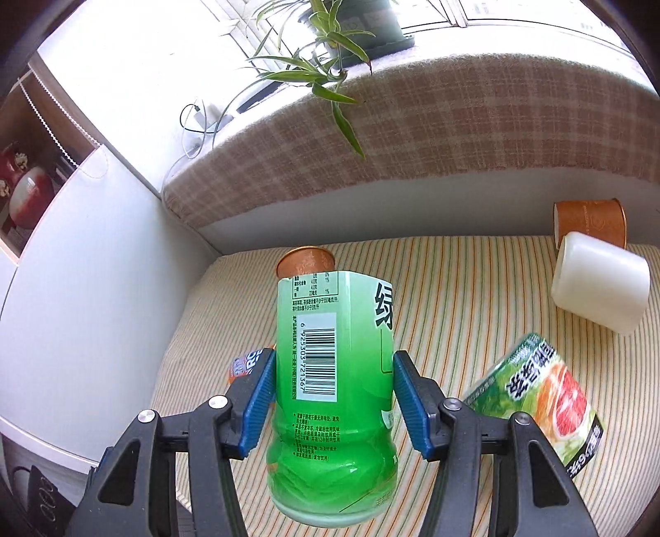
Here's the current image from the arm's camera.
Depth reading at the spot at (372, 457)?
(A) 14.0 centimetres
(B) 7.5 centimetres

B

What's the depth to the spot at (207, 129)?
(A) 10.8 centimetres
(B) 22.6 centimetres
(C) 5.1 centimetres
(D) 47.5 centimetres

D

How distant is the spot at (308, 125) from the spot at (372, 457)?
(A) 30.6 centimetres
(B) 21.4 centimetres
(C) 43.7 centimetres

A

I want the depth gap: how far behind the spot at (308, 125) is the spot at (133, 295)?
(A) 16.5 centimetres
(B) 9.4 centimetres

A

What depth does the camera see the spot at (434, 198) at?
(A) 28.8 centimetres
(B) 13.0 centimetres
(C) 42.8 centimetres
(D) 19.3 centimetres

A

Compared with the spot at (355, 281), is the spot at (126, 246) closer to the camera?
(A) No
(B) Yes

A

